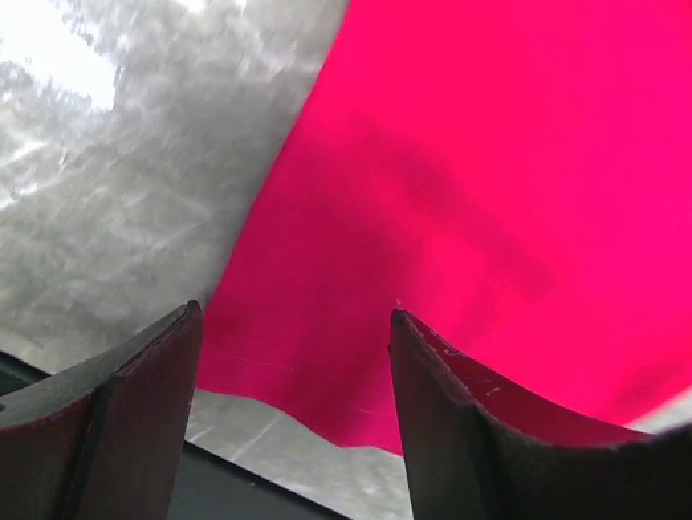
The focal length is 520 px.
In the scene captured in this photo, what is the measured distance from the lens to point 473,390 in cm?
8.9

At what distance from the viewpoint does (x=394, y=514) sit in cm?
21.9

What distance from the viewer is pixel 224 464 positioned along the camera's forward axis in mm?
188

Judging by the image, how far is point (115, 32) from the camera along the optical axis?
0.401ft

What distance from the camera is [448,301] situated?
0.17 meters

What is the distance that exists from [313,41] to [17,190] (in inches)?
3.46

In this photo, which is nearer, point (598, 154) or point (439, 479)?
point (439, 479)

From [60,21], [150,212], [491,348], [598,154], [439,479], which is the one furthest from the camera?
[491,348]

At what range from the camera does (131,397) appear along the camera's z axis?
0.09m

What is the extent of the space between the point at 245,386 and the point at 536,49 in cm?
13.5

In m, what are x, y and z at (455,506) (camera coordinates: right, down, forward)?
(0.017, 0.039, 0.083)

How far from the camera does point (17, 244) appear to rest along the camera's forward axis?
13.9cm

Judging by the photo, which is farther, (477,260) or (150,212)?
(477,260)

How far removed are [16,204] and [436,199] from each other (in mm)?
119

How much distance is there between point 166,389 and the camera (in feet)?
0.38

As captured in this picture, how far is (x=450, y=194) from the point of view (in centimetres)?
15.9

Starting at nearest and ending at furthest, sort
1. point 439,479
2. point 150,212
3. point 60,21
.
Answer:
point 439,479
point 60,21
point 150,212

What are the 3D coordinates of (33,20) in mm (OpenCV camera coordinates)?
(-74, -57, 117)

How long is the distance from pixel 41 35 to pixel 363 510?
200 millimetres

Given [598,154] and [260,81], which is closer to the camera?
[260,81]

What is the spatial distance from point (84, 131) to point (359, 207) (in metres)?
0.08

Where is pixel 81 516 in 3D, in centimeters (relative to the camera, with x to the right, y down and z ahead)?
(-3.9, 3.8, 7.4)

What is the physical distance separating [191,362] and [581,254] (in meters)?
0.13
